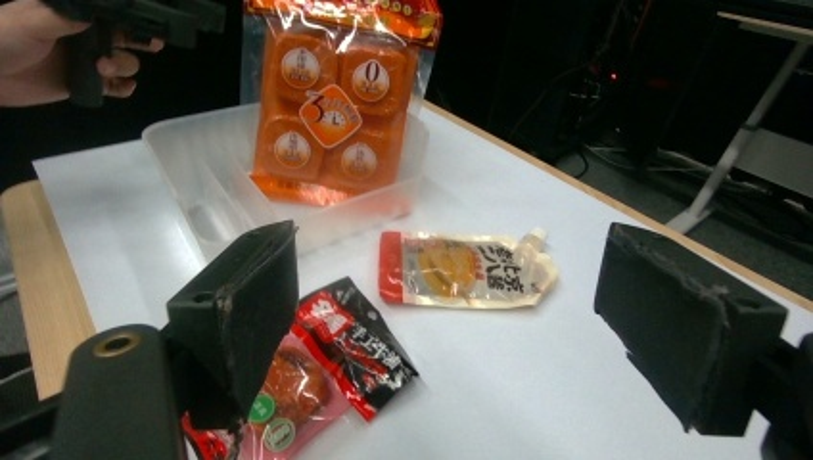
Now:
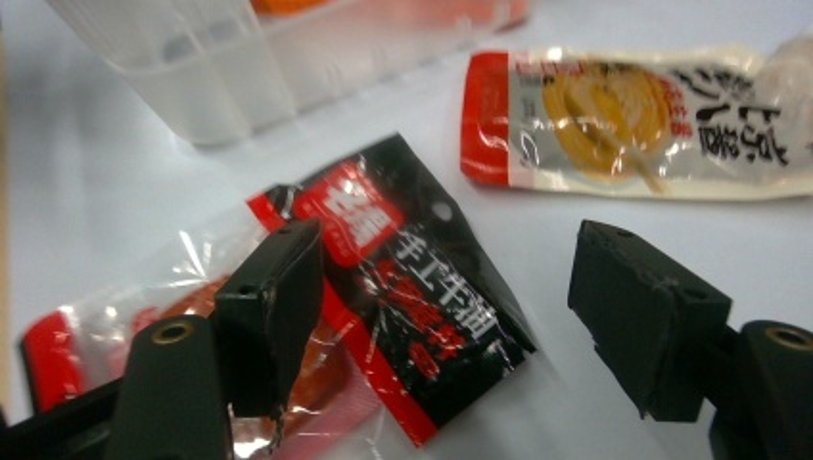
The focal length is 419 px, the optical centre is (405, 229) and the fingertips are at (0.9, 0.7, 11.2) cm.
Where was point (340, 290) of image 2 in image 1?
[326, 353]
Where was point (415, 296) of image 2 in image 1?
[363, 354]
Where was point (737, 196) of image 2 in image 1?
[502, 307]
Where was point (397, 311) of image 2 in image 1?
[355, 361]
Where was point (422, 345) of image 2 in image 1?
[368, 374]
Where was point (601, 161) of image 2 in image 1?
[445, 291]
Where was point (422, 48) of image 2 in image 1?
[354, 226]
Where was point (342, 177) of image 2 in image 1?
[320, 298]
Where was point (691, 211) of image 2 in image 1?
[486, 314]
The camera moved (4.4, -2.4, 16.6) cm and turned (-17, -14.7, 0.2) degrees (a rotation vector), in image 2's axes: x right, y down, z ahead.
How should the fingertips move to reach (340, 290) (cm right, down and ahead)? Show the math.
Match in image 1: (326, 353)
Lens distortion: small
Corrected for the turn = (326, 353) rotated by (17, 14.7, -0.2) degrees = (436, 224)
Disparity in x = 436 − 340 = 96 px
Pixels from centre = 436 − 405 = 31 px
Depth = (focal length × move right − pixels from centre × move ahead) / disparity = (419 × 4.4 − 31 × 16.6) / 96 = (1843.6 − 514.6) / 96 = 1329 / 96 = 13.8 cm
Right of the camera = (x − centre x) × depth / focal length = (340 − 405) × 13.8 / 419 = -2.1 cm
Down from the camera = (y − centre y) × depth / focal length = (290 − 229) × 13.8 / 419 = 2.0 cm
Offset = (right, down, depth) − fingertips = (-2.1, 2.0, 13.8) − (0.9, 0.7, 11.2) = (-3.0, 1.3, 2.6) cm
Between the fingers? no
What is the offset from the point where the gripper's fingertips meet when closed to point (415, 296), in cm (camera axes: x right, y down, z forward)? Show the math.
Match in image 1: (363, 354)
Lens distortion: small
Corrected for the turn = (363, 354) rotated by (17, 14.7, -0.2) degrees = (472, 226)
Disparity in y = 226 − 296 = -70 px
Pixels from centre = 226 − 229 = -3 px
Depth = (focal length × move down − pixels from centre × move ahead) / disparity = (419 × (-2.4) − (-3) × 16.6) / (-70) = (-1005.6 − (-49.8)) / (-70) = -955.8 / (-70) = 13.7 cm
Right of the camera = (x − centre x) × depth / focal length = (415 − 405) × 13.7 / 419 = 0.3 cm
Down from the camera = (y − centre y) × depth / focal length = (296 − 229) × 13.7 / 419 = 2.2 cm
Offset = (right, down, depth) − fingertips = (0.3, 2.2, 13.7) − (0.9, 0.7, 11.2) = (-0.6, 1.5, 2.5) cm
Between the fingers? no
